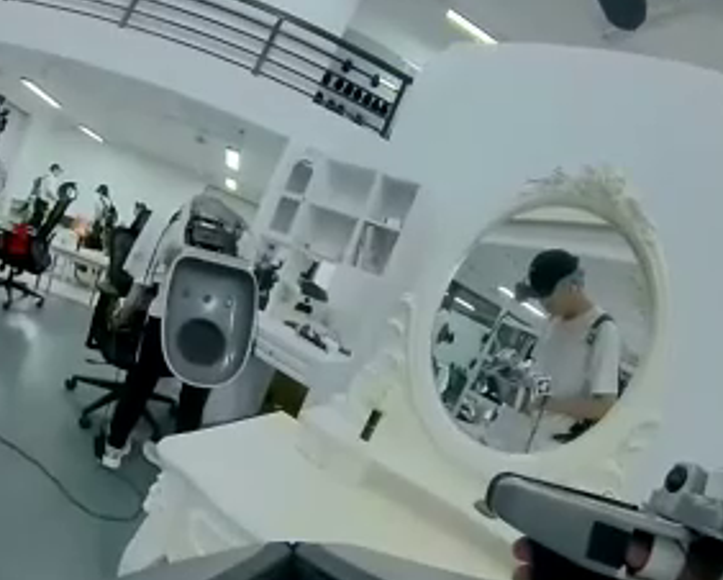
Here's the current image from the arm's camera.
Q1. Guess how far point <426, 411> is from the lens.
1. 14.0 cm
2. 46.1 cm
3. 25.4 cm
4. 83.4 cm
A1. 4. 83.4 cm

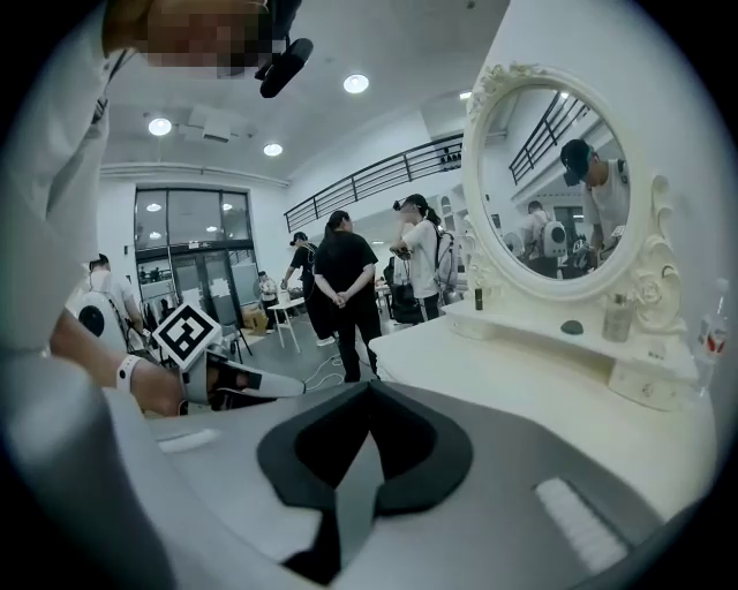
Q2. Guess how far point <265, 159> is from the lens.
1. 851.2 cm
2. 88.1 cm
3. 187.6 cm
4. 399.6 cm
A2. 4. 399.6 cm

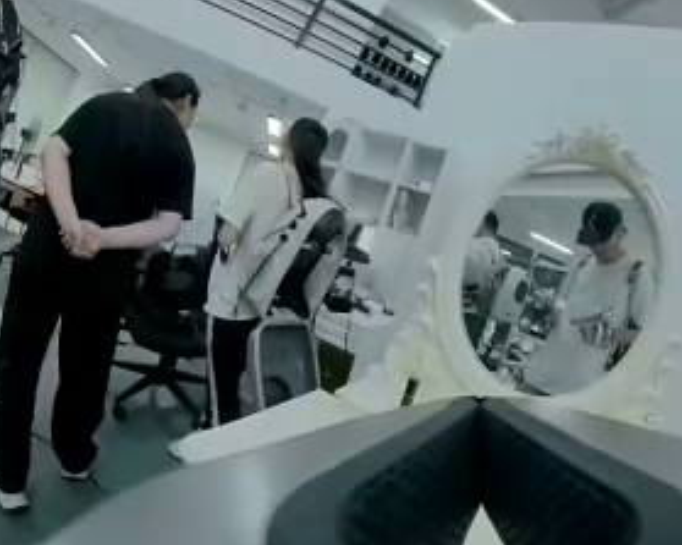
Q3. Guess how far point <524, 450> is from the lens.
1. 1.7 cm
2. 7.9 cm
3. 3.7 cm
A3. 2. 7.9 cm

